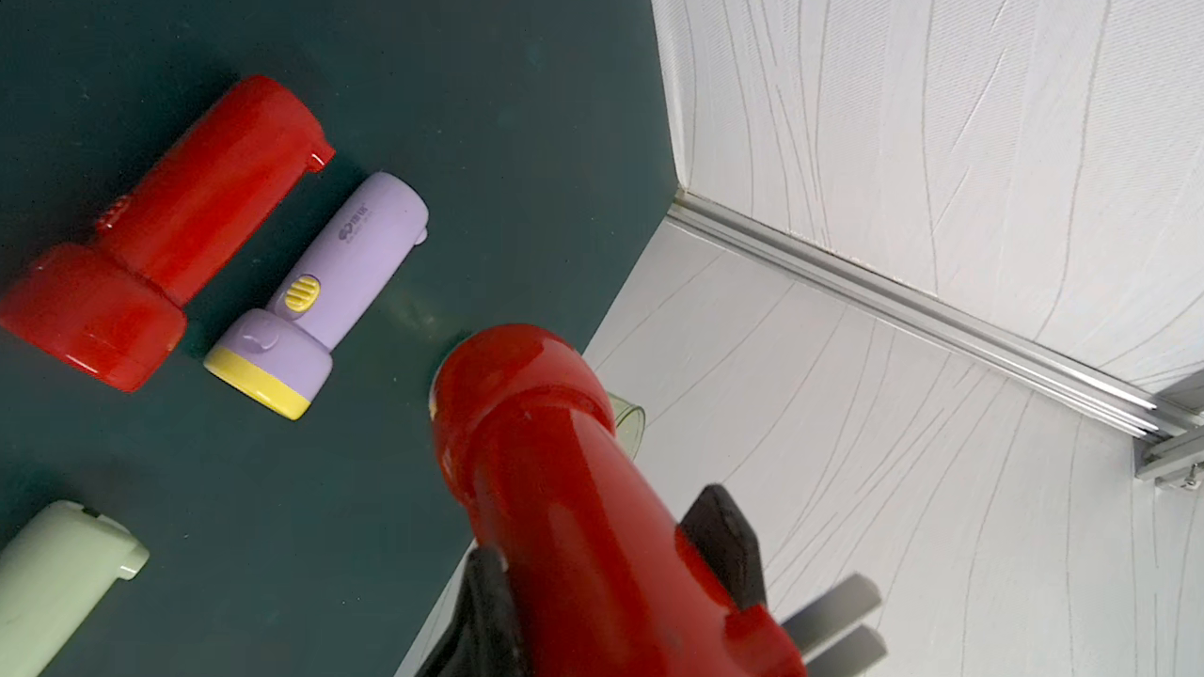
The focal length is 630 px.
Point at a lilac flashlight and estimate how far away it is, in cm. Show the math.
Location: (271, 354)
Edge pixels: (248, 395), (398, 180)
Apparent size = sqrt((398 - 248)**2 + (395 - 180)**2) = 262 px
Real size ~ 11.8 cm
Distance = focal length * real size / apparent size = 630 * 11.8 / 262 = 28.4 cm
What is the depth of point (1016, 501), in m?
0.636
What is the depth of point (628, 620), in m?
0.089
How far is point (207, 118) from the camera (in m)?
0.237
